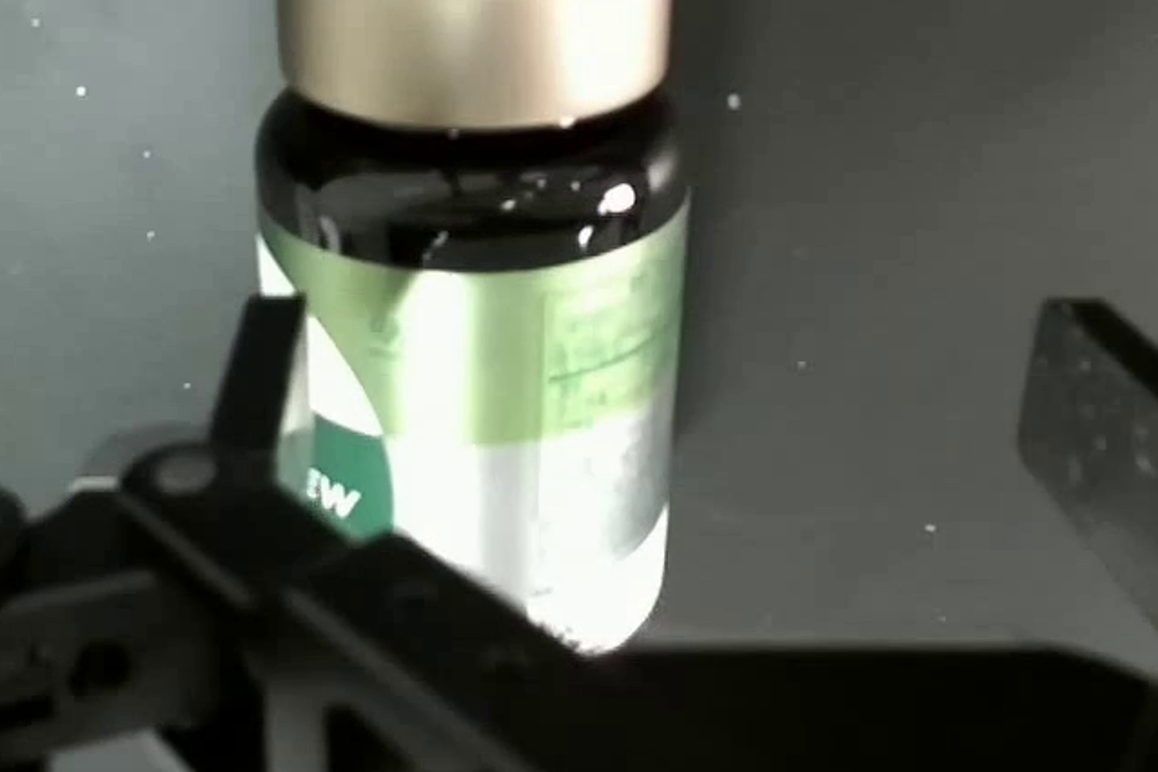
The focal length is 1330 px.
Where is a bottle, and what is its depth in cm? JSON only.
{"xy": [467, 148], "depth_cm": 18.2}
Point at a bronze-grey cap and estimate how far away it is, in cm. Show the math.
Position in the image: (474, 11)
Edges: (278, 8), (668, 21)
Size in the image = √((668 − 278)² + (21 − 8)²) = 390 px
Real size ≈ 5.5 cm
Depth = focal length × real size ÷ size in the image = 1330 × 5.5 ÷ 390 = 18.8 cm
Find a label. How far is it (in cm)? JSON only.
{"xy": [483, 380], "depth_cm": 19.1}
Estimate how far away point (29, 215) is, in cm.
24.6
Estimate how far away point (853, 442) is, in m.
0.262
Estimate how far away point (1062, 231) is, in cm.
24.2
